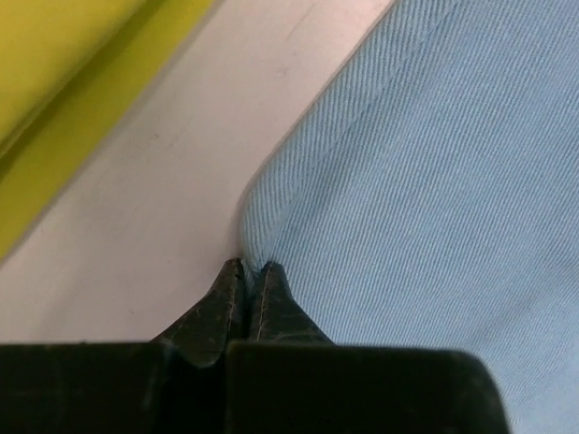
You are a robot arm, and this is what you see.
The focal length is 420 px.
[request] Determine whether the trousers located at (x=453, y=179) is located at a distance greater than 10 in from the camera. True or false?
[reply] false
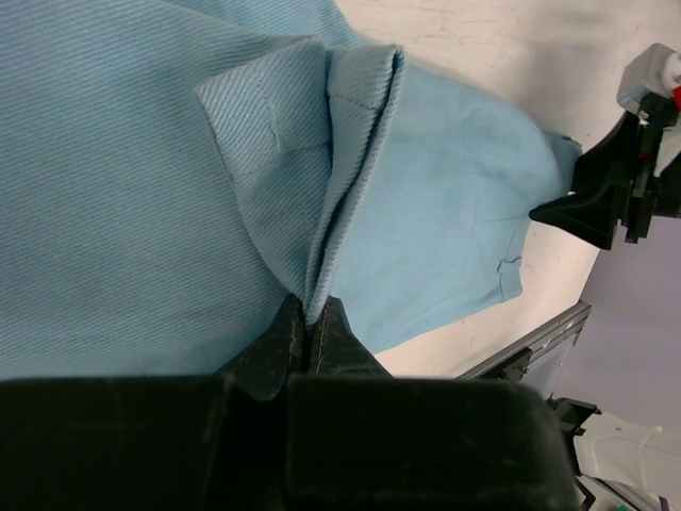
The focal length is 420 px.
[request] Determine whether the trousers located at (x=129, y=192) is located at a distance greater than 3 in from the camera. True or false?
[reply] true
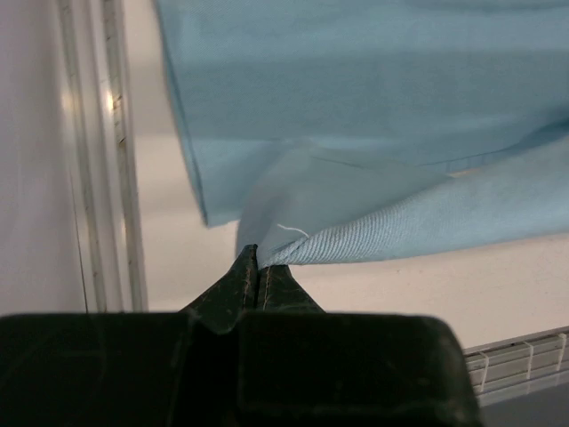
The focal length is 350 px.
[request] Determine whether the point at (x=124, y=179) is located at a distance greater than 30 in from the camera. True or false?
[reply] false
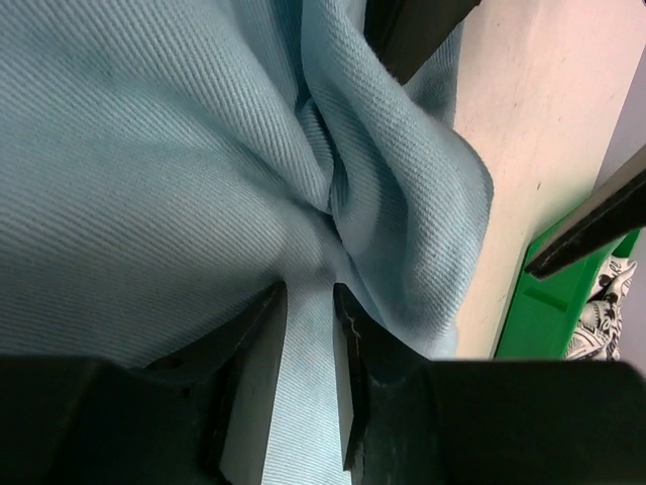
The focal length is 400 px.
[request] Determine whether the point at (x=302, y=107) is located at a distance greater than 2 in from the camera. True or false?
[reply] true
